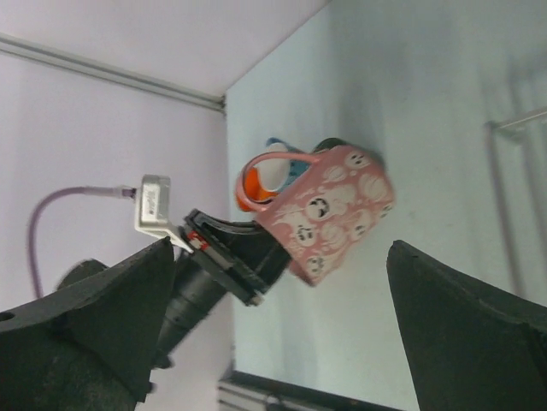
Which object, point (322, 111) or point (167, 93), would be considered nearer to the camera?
point (322, 111)

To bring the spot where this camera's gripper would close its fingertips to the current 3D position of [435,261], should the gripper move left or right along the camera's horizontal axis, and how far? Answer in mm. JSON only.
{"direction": "right", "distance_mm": 48}

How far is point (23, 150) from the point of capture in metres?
0.749

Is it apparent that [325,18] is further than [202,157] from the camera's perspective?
No

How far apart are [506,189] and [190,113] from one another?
801mm

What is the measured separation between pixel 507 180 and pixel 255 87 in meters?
0.614

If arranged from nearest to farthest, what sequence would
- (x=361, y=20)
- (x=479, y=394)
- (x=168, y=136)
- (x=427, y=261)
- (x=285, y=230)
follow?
(x=479, y=394) < (x=427, y=261) < (x=285, y=230) < (x=361, y=20) < (x=168, y=136)

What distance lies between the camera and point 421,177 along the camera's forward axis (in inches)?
20.11

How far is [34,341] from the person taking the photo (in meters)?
0.066

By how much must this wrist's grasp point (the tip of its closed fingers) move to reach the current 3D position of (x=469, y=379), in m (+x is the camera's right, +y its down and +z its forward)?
(0.042, 0.023, -0.067)

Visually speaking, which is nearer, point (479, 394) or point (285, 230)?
point (479, 394)

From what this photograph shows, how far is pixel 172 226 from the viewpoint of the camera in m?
0.328

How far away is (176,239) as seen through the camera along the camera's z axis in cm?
32.5

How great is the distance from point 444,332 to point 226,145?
3.269ft

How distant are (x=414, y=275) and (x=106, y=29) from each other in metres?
0.827

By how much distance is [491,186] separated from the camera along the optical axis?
0.435 metres

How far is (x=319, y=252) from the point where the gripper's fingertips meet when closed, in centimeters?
17.3

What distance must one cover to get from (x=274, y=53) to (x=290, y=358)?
64.6 cm

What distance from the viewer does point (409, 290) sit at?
12.1 centimetres

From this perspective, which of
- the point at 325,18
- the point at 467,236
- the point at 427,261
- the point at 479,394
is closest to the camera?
the point at 479,394

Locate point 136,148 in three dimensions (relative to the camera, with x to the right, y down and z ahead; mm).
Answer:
(-329, -137, 894)

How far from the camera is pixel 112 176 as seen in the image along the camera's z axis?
845 mm

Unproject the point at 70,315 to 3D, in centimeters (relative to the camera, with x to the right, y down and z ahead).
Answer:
(-4.3, 2.3, 7.8)

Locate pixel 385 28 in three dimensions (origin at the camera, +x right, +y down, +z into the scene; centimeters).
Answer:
(18.0, -28.4, 58.5)

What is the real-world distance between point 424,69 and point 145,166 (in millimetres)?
655

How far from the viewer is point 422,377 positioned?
11.1 centimetres

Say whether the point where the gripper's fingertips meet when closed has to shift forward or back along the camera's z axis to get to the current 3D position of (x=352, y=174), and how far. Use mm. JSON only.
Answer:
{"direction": "forward", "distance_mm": 178}
